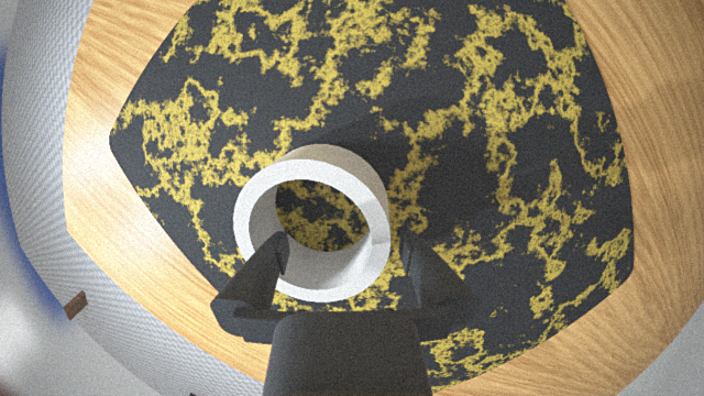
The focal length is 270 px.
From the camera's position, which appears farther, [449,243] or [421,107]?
[449,243]

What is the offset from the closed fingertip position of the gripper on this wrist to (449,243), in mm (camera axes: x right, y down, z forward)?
(82, 8, 32)

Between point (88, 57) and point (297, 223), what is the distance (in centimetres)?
32.0

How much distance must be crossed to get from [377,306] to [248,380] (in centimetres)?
216.7

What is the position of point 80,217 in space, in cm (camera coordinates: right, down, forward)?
(-40.6, 2.9, 25.0)

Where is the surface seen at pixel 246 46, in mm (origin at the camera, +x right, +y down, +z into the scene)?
(-75, -108, 160)

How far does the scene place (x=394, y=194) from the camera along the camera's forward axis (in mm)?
189

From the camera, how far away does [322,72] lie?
163mm

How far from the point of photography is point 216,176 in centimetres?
19.8

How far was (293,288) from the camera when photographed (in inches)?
6.67

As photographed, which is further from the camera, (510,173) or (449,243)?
(449,243)

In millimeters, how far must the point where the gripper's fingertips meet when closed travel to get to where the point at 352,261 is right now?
24

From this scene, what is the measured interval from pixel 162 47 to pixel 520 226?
13.29 inches

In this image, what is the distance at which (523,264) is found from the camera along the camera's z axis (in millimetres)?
201

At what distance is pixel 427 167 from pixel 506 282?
136 mm

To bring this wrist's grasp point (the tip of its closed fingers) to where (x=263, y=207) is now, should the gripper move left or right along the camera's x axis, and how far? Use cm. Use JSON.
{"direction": "left", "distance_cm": 5.6}

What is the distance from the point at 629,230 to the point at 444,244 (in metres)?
0.232

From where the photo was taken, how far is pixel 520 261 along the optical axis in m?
0.200

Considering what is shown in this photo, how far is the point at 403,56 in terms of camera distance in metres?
0.155

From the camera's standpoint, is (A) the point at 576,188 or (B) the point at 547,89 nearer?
(B) the point at 547,89

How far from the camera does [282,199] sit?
0.200 m

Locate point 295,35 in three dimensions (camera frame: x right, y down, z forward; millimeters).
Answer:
(-38, -110, 155)

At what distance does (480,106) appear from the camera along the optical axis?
0.160 m

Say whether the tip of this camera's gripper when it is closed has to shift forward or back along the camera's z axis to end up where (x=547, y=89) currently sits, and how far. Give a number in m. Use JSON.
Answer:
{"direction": "back", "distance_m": 0.019}

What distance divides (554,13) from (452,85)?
0.368ft
